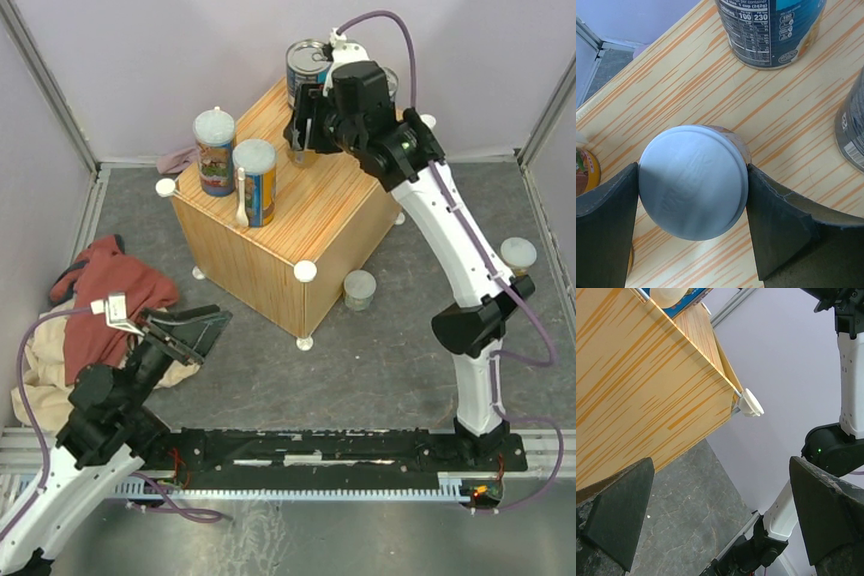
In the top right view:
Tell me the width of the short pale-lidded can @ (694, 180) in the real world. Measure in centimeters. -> 6.3 cm
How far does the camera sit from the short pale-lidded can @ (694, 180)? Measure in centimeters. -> 12.8 cm
